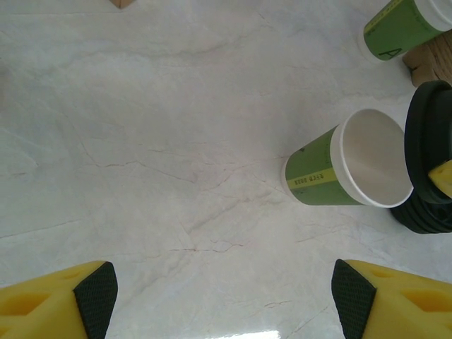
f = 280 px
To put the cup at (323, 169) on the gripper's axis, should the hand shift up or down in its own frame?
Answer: It's down in the gripper's frame.
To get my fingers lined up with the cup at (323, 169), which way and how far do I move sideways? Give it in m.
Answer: Around 0.090 m to the right.
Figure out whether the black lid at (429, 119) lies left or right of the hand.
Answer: Right!
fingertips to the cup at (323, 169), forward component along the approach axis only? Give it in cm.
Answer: 15.3 cm or so.
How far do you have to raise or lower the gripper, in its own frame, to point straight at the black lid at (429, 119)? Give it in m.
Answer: Move 0.024 m up.
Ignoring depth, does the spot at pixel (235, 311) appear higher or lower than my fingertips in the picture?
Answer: In the picture, the spot at pixel (235, 311) appears lower than the fingertips.
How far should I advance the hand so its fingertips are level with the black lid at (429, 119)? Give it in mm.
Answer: 106 mm.
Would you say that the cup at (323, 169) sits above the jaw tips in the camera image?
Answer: Yes.
